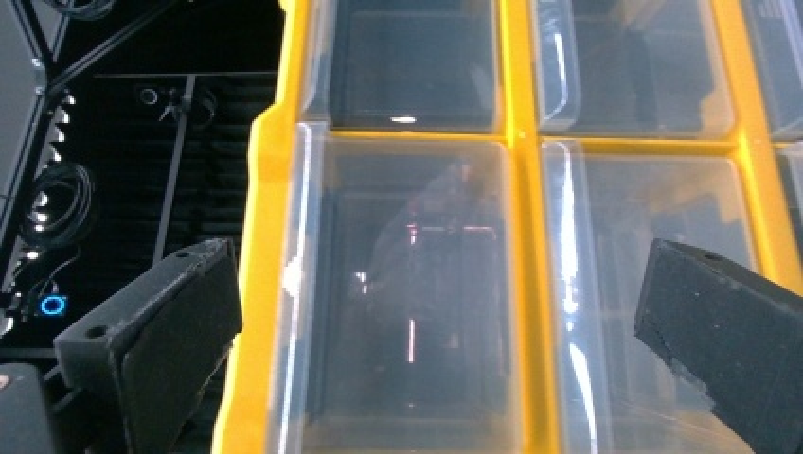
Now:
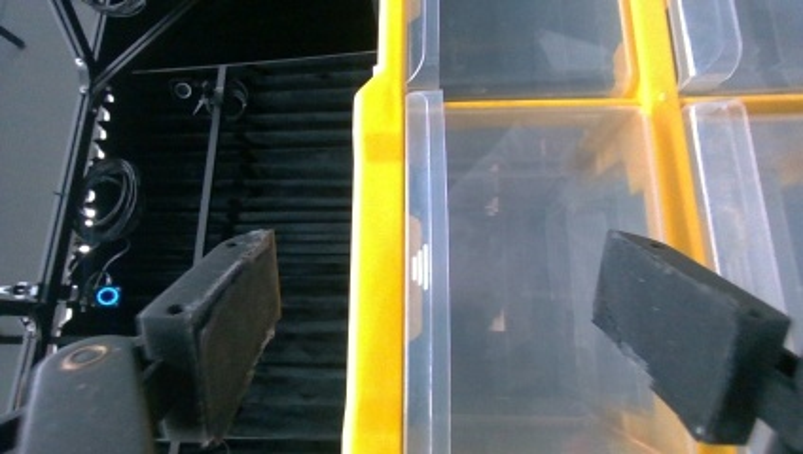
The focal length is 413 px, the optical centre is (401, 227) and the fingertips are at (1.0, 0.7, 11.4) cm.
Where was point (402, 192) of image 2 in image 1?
[285, 210]
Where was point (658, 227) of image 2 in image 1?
[511, 254]
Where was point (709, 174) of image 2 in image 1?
[552, 207]
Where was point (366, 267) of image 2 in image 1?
[249, 277]
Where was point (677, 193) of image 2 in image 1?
[528, 223]
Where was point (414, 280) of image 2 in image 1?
[289, 290]
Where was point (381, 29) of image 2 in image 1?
[282, 63]
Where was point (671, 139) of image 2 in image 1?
[528, 173]
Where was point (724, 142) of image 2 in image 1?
[565, 179]
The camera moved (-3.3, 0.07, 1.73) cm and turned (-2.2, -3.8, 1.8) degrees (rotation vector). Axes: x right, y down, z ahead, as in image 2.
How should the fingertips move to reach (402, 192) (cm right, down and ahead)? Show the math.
Same point in image 1: (285, 210)
Lens distortion: small
Without the rotation = (285, 210) rotated by (2.2, 3.8, -1.8) degrees = (313, 198)
Parallax in x = 313 − 402 = -89 px
Pixels from centre = 313 − 401 = -88 px
Depth = (focal length × move right − pixels from centre × move ahead) / parallax = (413 × (-3.3) − (-88) × 1.73) / (-89) = (-1362.9 − (-152.24)) / (-89) = -1210.66 / (-89) = 13.6 cm
Right of the camera = (x − centre x) × depth / focal length = (402 − 401) × 13.6 / 413 = 0.0 cm
Down from the camera = (y − centre y) × depth / focal length = (192 − 227) × 13.6 / 413 = -1.2 cm
Offset = (right, down, depth) − fingertips = (0.0, -1.2, 13.6) − (1.0, 0.7, 11.4) = (-1.0, -1.9, 2.2) cm
Between the fingers? no
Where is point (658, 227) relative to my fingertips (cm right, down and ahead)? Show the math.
Same point in image 1: (511, 254)
Lens distortion: small
Without the rotation = (511, 254) rotated by (2.2, 3.8, -1.8) degrees = (541, 235)
Parallax in x = 541 − 658 = -117 px
Pixels from centre = 541 − 401 = 140 px
Depth = (focal length × move right − pixels from centre × move ahead) / parallax = (413 × (-3.3) − 140 × 1.73) / (-117) = (-1362.9 − 242.2) / (-117) = -1605.1 / (-117) = 13.7 cm
Right of the camera = (x − centre x) × depth / focal length = (658 − 401) × 13.7 / 413 = 8.5 cm
Down from the camera = (y − centre y) × depth / focal length = (227 − 227) × 13.7 / 413 = 0.0 cm
Offset = (right, down, depth) − fingertips = (8.5, 0.0, 13.7) − (1.0, 0.7, 11.4) = (7.5, -0.7, 2.3) cm
Between the fingers? no
